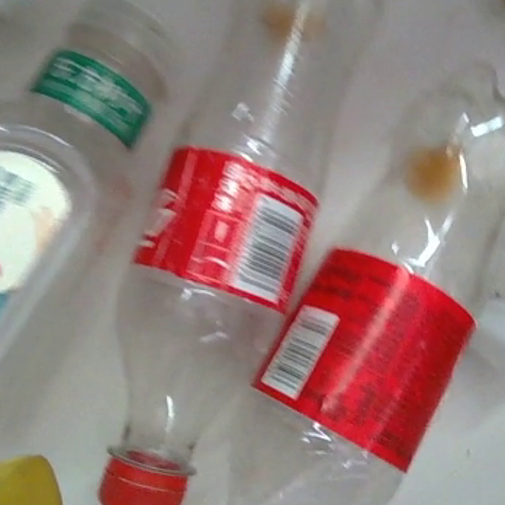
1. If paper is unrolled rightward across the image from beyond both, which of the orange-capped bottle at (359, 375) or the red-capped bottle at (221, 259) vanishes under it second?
the orange-capped bottle
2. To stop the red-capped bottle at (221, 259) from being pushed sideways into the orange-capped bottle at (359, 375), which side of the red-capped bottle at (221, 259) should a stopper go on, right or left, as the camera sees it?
right
